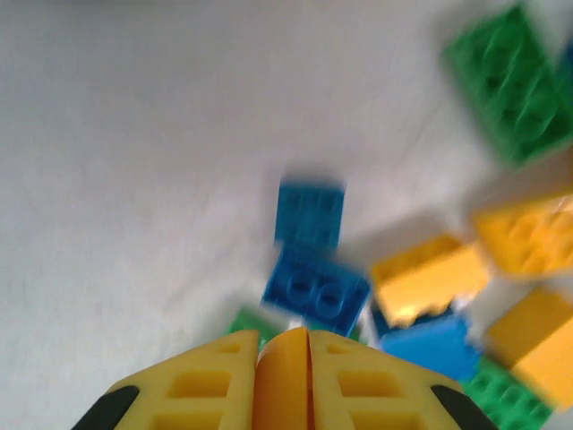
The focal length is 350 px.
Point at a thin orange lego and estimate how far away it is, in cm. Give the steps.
Pixel: (418, 281)
Endpoints: (378, 301), (479, 257)
Span in pixels = √((479 - 378)² + (301 - 257)²) = 110 px
Real span ≈ 4.9 cm
Distance = focal length × real span / span in pixels = 350 × 4.9 / 110 = 15.6 cm
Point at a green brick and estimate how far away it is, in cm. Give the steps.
Pixel: (520, 98)
Endpoints: (479, 23), (551, 152)
Span in pixels = √((551 - 479)² + (152 - 23)²) = 148 px
Real span ≈ 6.3 cm
Distance = focal length × real span / span in pixels = 350 × 6.3 / 148 = 14.9 cm
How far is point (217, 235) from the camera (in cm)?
19.9
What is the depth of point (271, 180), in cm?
19.1
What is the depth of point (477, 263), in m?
0.155
